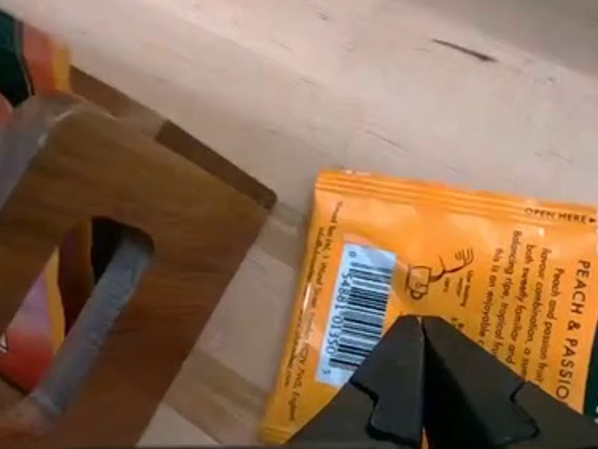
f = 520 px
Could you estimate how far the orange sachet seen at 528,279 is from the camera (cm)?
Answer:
Around 10.0 cm.
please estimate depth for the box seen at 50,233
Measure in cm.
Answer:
8.0 cm.
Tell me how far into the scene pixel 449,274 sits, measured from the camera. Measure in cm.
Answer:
Depth: 10.6 cm.
